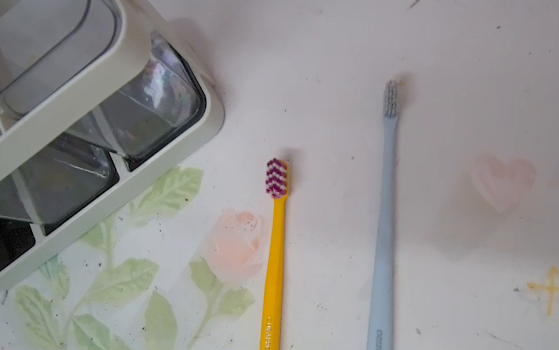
- farther target (point [143, 18], point [229, 137]): Point [229, 137].
- farther target (point [528, 36], point [518, 306]): Point [528, 36].
- farther target (point [427, 247], point [233, 244]): Point [233, 244].
- camera range to point [12, 14]: 226 mm.
- distance from point [12, 14] to point [528, 36]: 291 mm.
